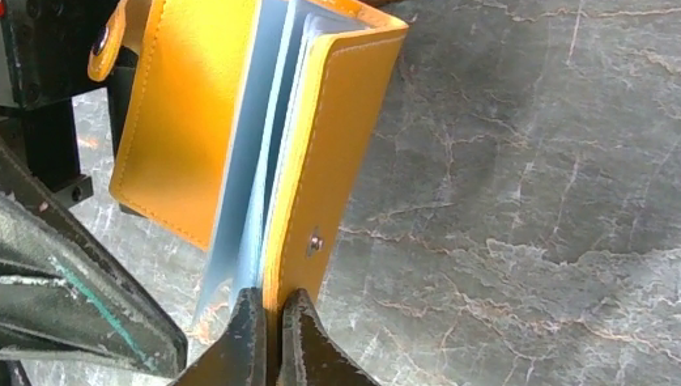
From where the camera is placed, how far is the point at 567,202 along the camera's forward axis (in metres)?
0.192

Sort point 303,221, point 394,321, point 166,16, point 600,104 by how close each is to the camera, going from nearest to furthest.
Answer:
point 303,221
point 166,16
point 600,104
point 394,321

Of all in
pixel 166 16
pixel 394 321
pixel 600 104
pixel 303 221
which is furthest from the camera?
pixel 394 321

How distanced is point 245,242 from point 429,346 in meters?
0.092

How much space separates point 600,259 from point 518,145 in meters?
0.049

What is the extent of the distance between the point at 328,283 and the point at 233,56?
0.373 ft

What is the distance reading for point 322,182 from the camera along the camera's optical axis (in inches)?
4.92

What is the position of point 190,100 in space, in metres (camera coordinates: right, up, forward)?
(-0.044, 0.027, 0.164)

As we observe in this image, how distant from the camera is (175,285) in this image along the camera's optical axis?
0.979 ft

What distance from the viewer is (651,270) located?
0.173 metres

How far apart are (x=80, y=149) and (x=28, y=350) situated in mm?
275

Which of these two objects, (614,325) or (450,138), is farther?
(450,138)

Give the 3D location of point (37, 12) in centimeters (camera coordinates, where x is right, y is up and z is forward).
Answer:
(-9.6, 5.7, 17.4)

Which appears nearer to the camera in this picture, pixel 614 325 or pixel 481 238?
pixel 614 325

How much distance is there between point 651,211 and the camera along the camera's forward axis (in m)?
0.177

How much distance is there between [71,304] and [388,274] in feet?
0.405

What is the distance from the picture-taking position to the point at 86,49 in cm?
19.6

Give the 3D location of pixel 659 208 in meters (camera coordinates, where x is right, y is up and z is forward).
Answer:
(0.094, -0.005, 0.176)

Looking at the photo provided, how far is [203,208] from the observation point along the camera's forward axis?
6.66 inches

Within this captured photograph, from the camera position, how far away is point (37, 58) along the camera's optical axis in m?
0.175

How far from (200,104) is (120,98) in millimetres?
54

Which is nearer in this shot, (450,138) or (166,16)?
(166,16)

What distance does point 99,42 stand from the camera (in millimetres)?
191
